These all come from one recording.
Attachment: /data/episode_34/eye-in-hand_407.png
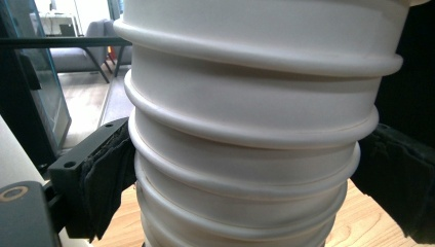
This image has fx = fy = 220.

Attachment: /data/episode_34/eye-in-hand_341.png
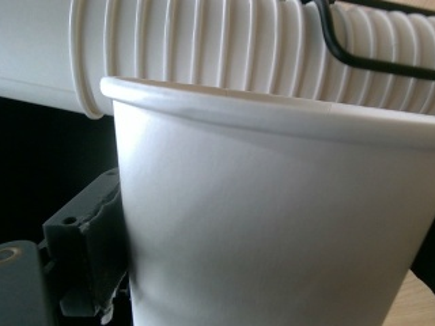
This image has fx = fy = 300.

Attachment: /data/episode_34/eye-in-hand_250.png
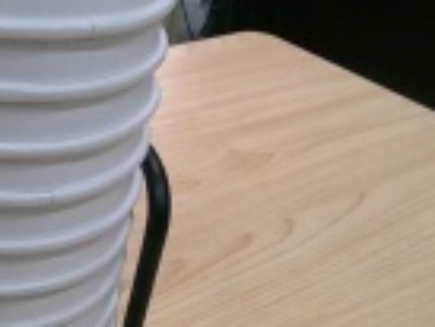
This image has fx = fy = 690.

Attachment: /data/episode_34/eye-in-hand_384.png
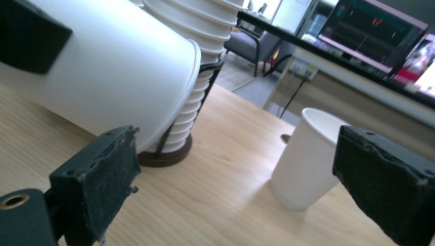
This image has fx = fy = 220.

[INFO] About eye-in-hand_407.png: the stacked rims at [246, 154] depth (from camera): 0.05 m
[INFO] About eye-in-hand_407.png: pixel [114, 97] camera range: 2.54 m
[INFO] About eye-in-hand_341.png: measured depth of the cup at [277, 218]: 0.05 m
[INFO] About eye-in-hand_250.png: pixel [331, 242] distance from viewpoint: 0.41 m
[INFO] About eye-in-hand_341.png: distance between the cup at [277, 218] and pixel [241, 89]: 0.12 m
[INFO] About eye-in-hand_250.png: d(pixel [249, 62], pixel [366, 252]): 0.27 m
